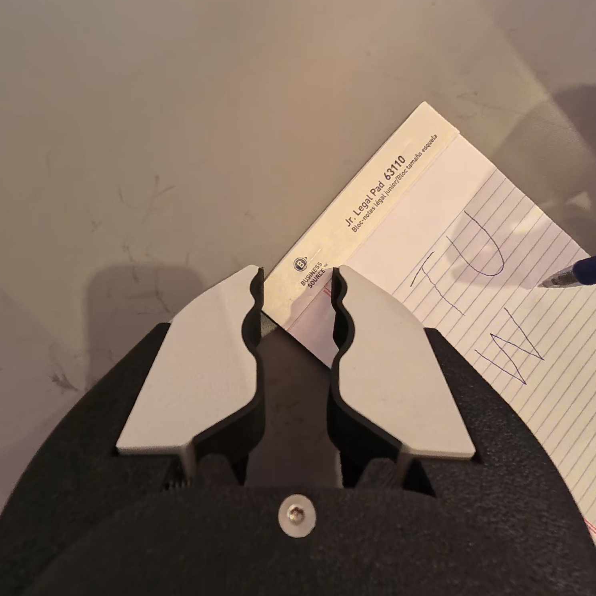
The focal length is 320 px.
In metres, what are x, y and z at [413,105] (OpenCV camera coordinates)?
(0.057, -0.095, 0.155)

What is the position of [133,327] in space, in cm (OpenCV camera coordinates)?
(-7.2, 1.3, 14.1)

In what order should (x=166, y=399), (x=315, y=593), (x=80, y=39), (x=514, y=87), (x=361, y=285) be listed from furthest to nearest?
(x=514, y=87), (x=80, y=39), (x=361, y=285), (x=166, y=399), (x=315, y=593)

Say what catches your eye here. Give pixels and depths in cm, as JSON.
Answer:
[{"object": "grey worktop", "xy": [125, 113], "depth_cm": 14.2}, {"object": "notepad", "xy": [499, 321], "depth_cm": 15.5}]

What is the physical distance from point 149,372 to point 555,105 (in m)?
0.22

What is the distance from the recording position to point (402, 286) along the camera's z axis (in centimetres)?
15.1

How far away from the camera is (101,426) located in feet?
0.22

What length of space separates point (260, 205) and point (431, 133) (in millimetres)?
91

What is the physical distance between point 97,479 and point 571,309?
7.90 inches

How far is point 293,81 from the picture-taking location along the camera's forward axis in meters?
0.15

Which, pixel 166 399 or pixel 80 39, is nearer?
pixel 166 399

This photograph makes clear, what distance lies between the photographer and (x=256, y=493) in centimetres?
5.4

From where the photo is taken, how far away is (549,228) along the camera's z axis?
15.9cm

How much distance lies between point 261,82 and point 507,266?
0.484 feet

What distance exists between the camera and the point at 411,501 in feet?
0.17

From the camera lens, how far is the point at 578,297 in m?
0.16

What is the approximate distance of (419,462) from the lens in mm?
62

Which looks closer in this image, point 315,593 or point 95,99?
point 315,593
